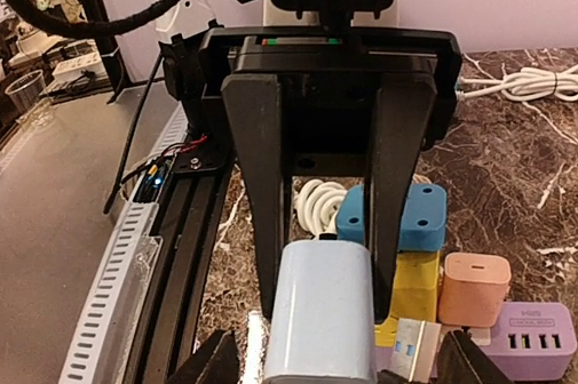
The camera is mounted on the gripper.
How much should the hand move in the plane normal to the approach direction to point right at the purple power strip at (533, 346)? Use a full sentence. To line the gripper up with the purple power strip at (533, 346) in its own frame, it should move 0.125 m right and 0.116 m down.
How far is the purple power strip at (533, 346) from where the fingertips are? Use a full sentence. The purple power strip at (533, 346) sits 0.186 m from the gripper's fingertips.
